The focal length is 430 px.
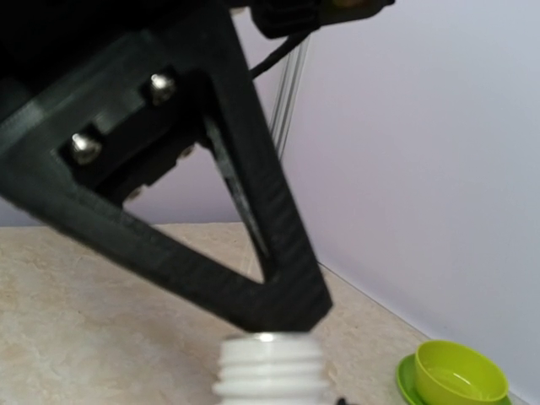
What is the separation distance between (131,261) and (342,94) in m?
0.782

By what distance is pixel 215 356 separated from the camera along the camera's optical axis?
1.543 feet

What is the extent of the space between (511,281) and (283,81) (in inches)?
23.86

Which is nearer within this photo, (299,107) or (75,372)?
(75,372)

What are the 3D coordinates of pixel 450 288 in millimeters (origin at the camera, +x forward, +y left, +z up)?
(625, -285, -133)

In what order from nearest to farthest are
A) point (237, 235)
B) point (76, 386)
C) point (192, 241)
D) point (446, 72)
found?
point (76, 386)
point (446, 72)
point (192, 241)
point (237, 235)

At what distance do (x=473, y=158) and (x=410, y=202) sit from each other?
131 millimetres

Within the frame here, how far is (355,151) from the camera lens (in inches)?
30.91

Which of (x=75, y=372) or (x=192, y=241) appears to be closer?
(x=75, y=372)

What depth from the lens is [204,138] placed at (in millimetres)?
119

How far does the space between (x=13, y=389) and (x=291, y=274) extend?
376 mm

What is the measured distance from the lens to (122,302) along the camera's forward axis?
0.527m

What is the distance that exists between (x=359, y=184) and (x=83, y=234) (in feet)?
2.387

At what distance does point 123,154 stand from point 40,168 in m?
0.020

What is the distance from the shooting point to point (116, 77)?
80mm

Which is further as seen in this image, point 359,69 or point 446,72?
point 359,69

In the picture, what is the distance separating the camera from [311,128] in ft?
2.886

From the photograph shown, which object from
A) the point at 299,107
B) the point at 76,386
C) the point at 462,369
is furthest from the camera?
the point at 299,107

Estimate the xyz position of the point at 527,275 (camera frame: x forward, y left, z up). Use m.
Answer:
(0.530, -0.358, -0.099)

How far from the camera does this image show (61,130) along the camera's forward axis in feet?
0.253

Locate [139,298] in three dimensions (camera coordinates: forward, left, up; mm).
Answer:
(547, 166, -126)

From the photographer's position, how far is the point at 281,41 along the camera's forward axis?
2.893 ft

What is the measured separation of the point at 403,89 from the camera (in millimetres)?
699
